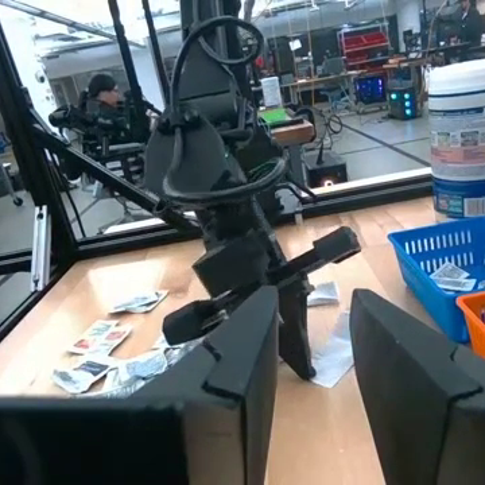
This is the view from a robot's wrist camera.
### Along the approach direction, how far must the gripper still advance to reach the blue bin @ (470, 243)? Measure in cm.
37.2 cm

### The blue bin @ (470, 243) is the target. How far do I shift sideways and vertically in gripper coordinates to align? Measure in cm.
right: 21.3 cm; down: 11.8 cm

